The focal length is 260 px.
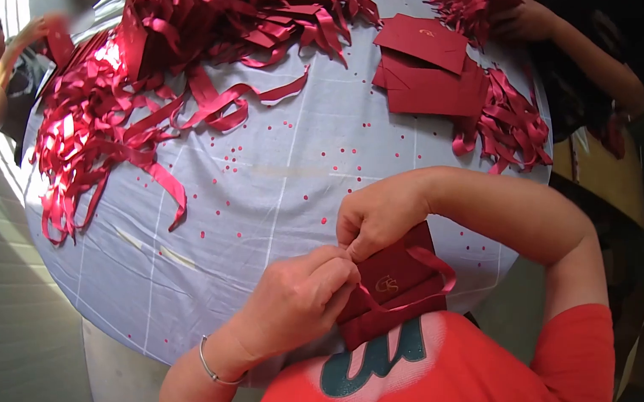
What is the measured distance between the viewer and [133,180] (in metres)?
0.32

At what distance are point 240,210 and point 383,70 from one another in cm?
29.1

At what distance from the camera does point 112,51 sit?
1.116 feet

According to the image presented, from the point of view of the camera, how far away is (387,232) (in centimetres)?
21.8

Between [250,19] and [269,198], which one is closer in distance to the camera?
[269,198]

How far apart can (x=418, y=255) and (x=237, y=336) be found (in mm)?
203

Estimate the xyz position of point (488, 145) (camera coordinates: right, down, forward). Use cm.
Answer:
(26.7, -9.5, 35.2)

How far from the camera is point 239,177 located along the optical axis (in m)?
0.33

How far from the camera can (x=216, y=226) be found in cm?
31.1

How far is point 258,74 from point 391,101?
204 mm

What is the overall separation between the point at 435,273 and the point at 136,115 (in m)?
0.51

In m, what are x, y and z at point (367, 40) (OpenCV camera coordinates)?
(0.084, -0.286, 0.395)

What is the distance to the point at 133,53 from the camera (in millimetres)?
300

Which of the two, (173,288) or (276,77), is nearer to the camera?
(173,288)

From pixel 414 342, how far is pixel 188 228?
0.30 meters

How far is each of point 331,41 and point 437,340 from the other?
0.43m

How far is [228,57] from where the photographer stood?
370 mm

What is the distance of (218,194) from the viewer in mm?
317

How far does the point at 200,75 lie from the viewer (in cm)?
35.3

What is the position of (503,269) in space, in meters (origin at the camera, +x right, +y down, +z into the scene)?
(0.283, 0.098, 0.323)
